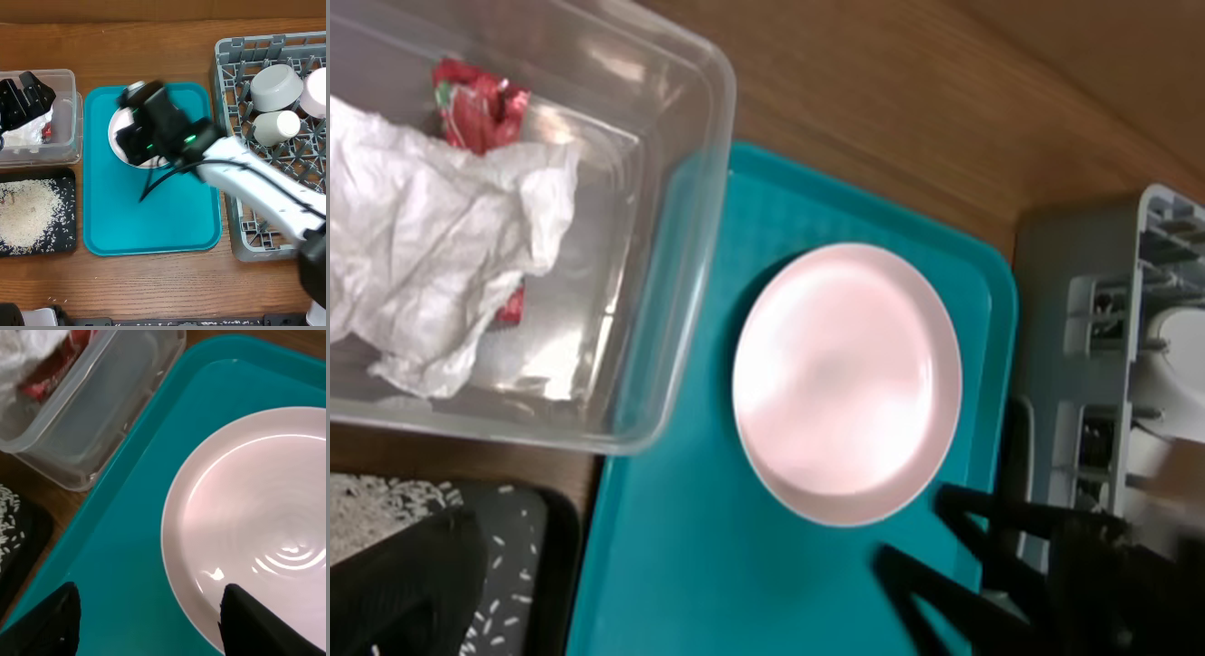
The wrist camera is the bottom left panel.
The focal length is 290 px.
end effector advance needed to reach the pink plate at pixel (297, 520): 11.7 centimeters
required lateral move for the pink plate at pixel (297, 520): right
